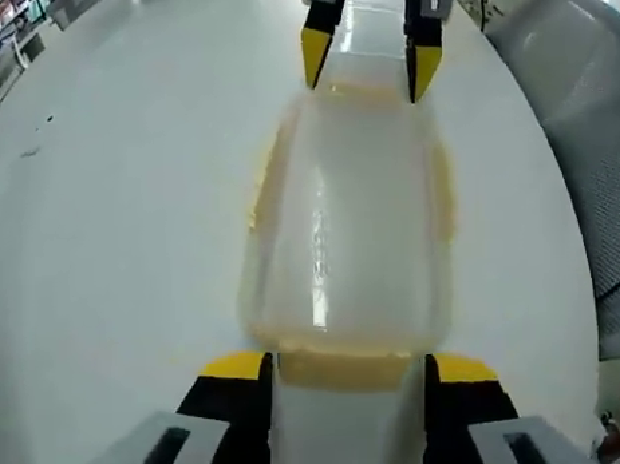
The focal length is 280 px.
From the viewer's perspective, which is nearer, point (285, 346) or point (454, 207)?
point (285, 346)

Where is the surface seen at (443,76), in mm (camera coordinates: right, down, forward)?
(123, -150, 219)

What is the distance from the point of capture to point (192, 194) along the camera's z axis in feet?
0.562

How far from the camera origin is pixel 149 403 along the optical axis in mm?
120

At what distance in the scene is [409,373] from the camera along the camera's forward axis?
0.124 m

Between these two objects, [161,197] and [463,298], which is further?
[161,197]

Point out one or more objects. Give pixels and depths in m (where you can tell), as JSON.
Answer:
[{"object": "white bench", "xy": [102, 202]}, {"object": "clear container", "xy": [348, 234]}, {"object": "yellow latch", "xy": [344, 371], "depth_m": 0.127}]

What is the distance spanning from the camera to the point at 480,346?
0.126 metres

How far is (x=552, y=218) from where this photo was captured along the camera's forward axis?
15.6 cm

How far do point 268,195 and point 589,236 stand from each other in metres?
0.270

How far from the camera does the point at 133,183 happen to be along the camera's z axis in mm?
178

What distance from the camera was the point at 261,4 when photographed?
0.979 ft

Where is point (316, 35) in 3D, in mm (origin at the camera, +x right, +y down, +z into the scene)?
(0, -132, 158)

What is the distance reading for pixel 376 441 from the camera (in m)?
0.110

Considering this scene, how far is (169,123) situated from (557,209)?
0.322 meters

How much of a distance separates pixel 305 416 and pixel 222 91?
240 mm

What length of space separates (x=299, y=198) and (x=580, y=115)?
0.301m
